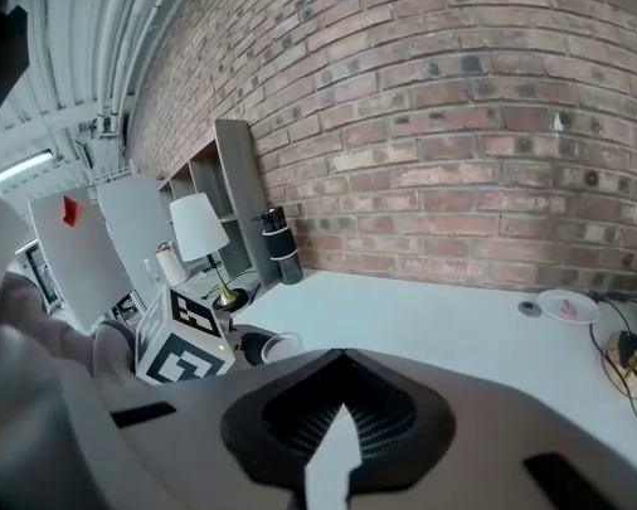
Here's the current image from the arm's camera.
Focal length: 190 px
In three-dimensional space, how far apart are pixel x=359, y=243 and pixel x=479, y=113? Use a full sentence.
distance from pixel x=359, y=243 to pixel x=479, y=113 is roughly 17 inches
Please identify which of pixel x=277, y=141 and pixel x=188, y=166 is nearest the camera. Use a full sentence.
Depth-wise, of pixel x=277, y=141 and pixel x=188, y=166, the nearer is pixel x=277, y=141.
closer one? pixel x=320, y=428 / pixel x=450, y=266
Use a full sentence.
In the depth comparison of pixel x=320, y=428 and pixel x=450, y=266, the closer one is pixel x=320, y=428.
